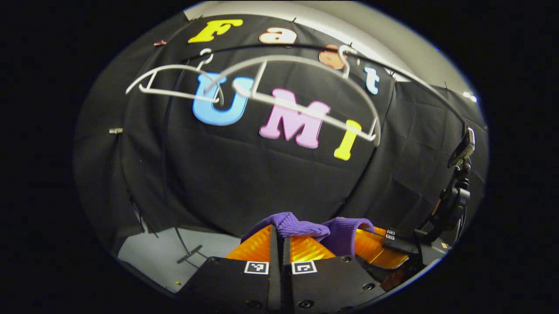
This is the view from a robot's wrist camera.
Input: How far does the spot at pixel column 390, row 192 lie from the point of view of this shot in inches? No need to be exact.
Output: 34 in
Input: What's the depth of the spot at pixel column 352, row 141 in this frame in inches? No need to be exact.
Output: 35 in
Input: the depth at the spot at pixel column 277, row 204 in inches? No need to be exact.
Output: 38 in
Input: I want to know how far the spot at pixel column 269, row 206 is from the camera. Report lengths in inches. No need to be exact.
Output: 37 in
